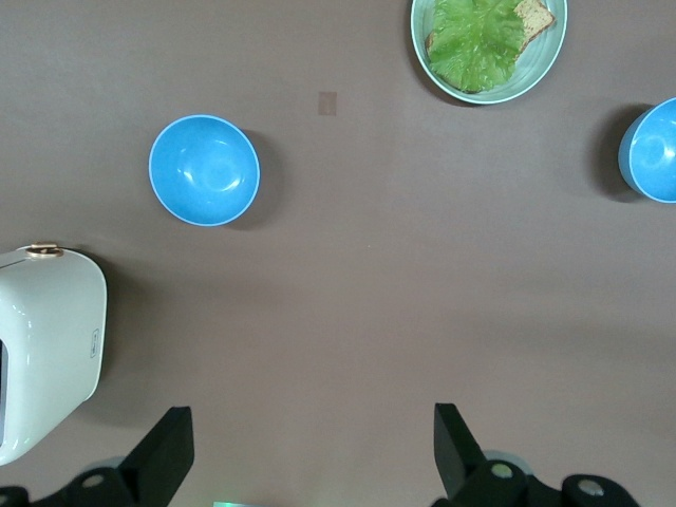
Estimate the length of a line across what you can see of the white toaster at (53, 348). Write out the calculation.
Physical size: about 23.7 cm
Opposite edges: (53, 244), (53, 428)
Apparent size = 428 - 244 = 184 px
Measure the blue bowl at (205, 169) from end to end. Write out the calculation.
Physical size: about 13.4 cm
Opposite edges: (204, 115), (204, 225)
Apparent size = 225 - 115 = 110 px
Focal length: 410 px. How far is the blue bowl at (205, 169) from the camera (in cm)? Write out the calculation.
Distance from the camera = focal length * physical size / apparent size = 410 * 13.4 / 110 = 49.9 cm
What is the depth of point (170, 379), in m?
0.620
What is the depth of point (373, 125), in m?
0.551
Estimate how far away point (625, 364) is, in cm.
64.3
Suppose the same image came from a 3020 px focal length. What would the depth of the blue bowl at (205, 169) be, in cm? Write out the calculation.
Distance from the camera = focal length * physical size / apparent size = 3020 * 13.4 / 110 = 367.9 cm
